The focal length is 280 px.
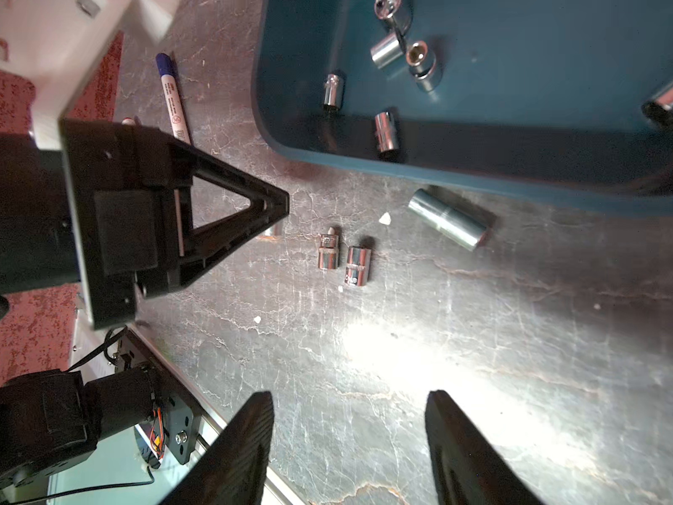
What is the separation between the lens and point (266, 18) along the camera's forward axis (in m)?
0.179

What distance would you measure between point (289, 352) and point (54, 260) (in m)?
0.183

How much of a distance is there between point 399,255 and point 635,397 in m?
0.136

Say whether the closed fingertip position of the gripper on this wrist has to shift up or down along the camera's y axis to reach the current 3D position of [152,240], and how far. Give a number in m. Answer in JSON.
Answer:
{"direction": "up", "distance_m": 0.053}

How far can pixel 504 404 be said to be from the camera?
16.6cm

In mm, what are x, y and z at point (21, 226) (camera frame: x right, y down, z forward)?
(-105, -8, 98)

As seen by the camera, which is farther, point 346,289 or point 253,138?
point 253,138

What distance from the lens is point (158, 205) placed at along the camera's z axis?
111 millimetres

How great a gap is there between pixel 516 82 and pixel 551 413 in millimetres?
174

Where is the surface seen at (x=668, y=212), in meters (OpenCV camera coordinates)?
(0.101, -0.011, 0.083)

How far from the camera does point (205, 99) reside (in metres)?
0.329

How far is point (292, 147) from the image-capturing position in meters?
0.171

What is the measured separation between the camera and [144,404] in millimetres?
351

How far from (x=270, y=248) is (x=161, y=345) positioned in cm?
23.4

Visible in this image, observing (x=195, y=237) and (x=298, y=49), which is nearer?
(x=195, y=237)

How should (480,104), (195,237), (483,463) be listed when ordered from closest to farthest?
(483,463) → (195,237) → (480,104)

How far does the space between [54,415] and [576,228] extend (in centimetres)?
44.8

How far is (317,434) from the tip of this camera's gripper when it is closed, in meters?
0.174

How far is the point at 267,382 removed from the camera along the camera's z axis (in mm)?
274

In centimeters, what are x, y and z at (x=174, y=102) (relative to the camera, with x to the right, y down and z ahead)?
(-19.5, -16.9, 34.4)

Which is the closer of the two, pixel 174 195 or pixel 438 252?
pixel 174 195

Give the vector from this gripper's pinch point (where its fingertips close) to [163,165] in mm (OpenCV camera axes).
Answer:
(-69, -80, 13)

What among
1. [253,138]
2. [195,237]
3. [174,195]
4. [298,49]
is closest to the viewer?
[174,195]

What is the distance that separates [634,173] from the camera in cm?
12.9

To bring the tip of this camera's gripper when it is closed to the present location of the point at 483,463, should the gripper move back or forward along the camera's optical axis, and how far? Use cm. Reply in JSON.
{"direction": "back", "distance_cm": 3.2}

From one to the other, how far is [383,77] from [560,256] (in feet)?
0.517

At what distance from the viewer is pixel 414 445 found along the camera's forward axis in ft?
0.641
